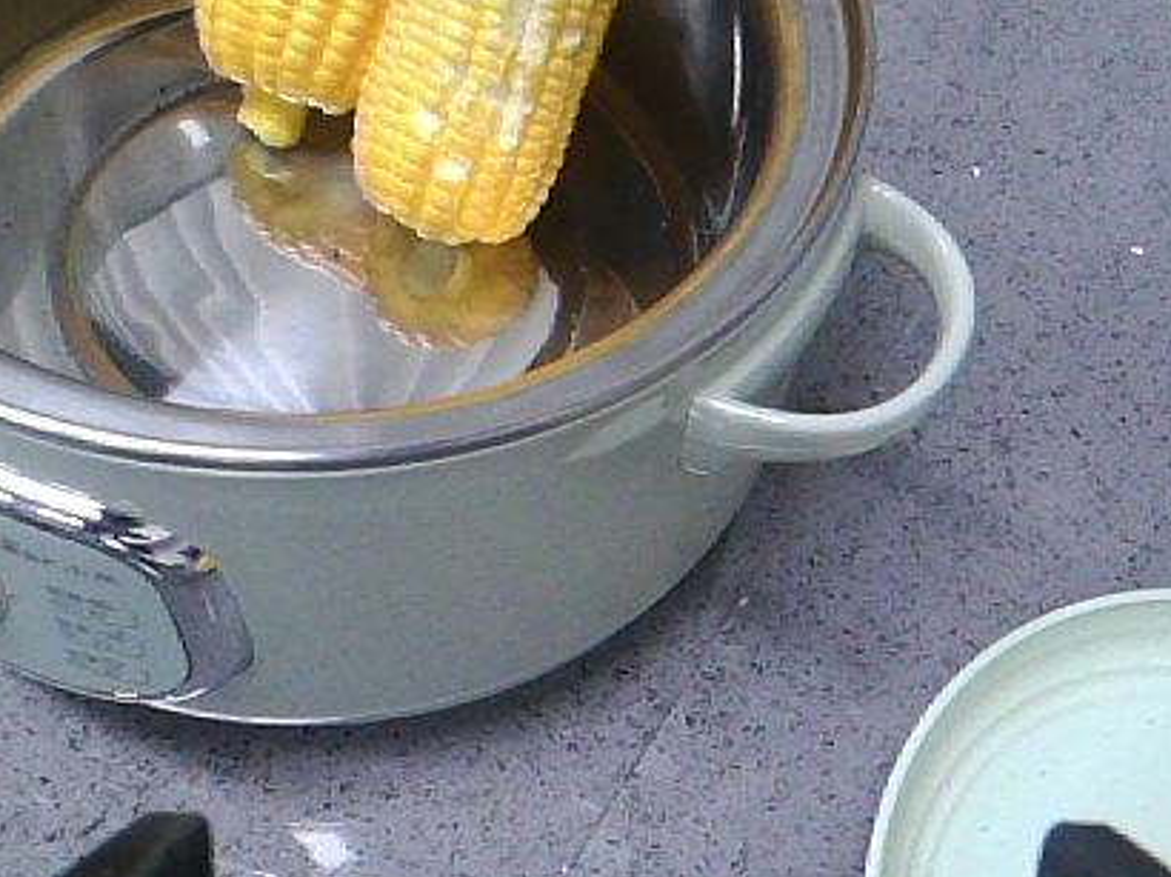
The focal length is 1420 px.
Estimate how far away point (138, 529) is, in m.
0.247
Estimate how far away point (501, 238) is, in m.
0.337
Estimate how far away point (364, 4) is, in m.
0.327
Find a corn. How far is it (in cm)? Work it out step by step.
Location: (498, 21)
Edges: (377, 41), (580, 97)
Size in the image = sqrt((580 - 377)^2 + (97 - 41)^2) = 211 px
Physical size ≈ 4.7 cm
Distance from the camera = focal length * physical size / size in the image = 1420 * 4.7 / 211 = 31.6 cm
